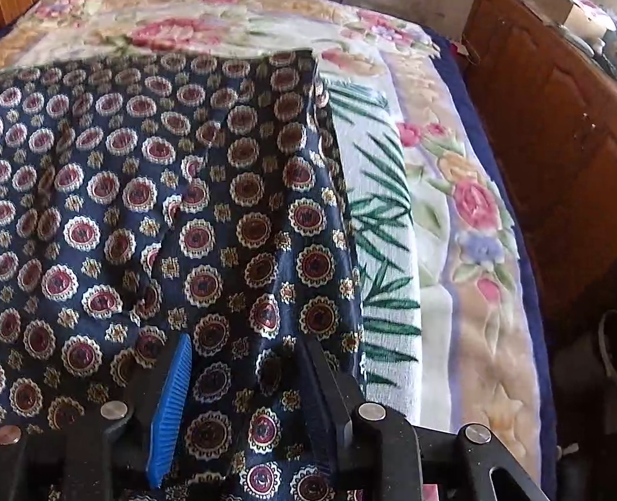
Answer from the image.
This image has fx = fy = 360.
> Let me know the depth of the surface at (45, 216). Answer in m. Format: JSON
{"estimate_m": 0.133}
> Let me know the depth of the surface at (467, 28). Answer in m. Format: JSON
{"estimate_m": 1.558}
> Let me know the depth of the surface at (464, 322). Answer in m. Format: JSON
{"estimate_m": 0.466}
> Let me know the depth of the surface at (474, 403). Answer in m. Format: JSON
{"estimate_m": 0.409}
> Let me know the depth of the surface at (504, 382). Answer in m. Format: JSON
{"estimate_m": 0.430}
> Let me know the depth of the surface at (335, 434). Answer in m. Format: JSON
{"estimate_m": 0.071}
